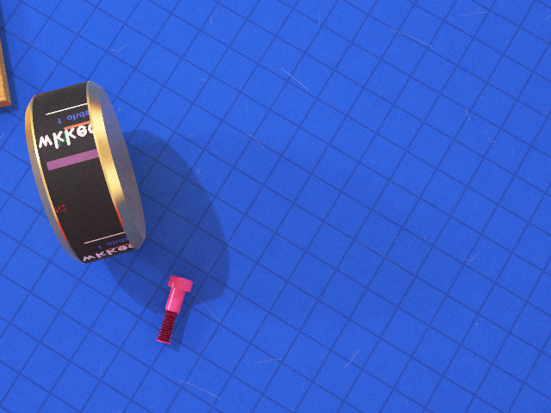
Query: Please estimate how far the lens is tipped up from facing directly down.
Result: Approx. 9°.
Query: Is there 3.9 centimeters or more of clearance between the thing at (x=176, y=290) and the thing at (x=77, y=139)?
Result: Nope.
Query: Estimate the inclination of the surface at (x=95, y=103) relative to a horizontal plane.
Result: Approx. 55°.
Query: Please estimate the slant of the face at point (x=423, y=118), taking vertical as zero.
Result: Approx. 90°.
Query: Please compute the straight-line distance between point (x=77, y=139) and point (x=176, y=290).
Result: Approx. 10.4 centimeters.
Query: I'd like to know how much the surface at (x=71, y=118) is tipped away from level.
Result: Approx. 23°.
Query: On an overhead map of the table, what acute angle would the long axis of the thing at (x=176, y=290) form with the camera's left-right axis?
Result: Approx. 74°.
